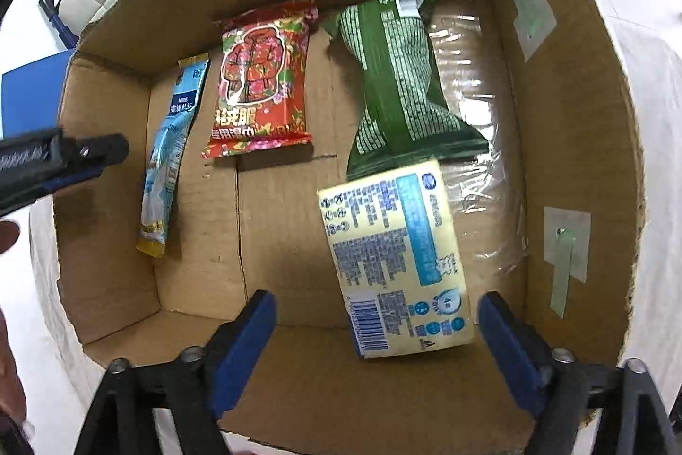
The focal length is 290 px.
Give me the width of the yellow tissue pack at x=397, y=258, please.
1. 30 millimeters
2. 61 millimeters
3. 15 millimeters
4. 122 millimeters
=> 2.
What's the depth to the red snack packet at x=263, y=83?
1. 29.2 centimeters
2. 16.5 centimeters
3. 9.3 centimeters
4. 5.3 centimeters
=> 2.
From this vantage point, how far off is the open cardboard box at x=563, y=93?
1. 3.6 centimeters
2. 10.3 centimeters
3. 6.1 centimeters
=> 2.
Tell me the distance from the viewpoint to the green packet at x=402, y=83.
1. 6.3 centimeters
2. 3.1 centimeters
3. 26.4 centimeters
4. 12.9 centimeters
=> 4.
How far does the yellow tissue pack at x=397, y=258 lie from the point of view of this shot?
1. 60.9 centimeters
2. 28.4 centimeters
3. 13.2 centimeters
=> 3.
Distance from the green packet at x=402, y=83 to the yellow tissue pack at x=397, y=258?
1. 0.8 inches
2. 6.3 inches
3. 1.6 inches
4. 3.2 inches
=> 4.
